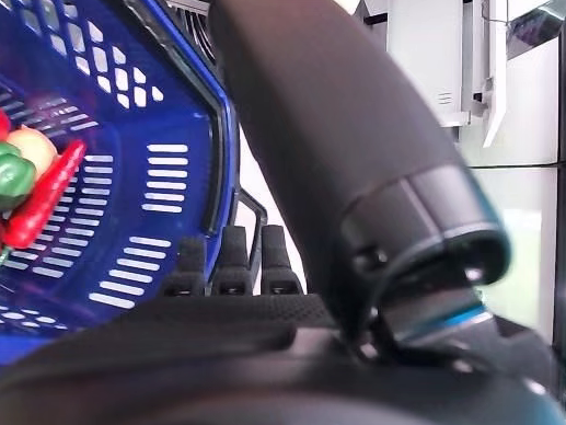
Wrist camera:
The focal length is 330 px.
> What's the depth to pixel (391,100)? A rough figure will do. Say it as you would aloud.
Sixty-one millimetres
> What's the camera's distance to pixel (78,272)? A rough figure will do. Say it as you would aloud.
Three hundred seventy millimetres
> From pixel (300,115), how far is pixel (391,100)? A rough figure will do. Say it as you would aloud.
Seventeen millimetres
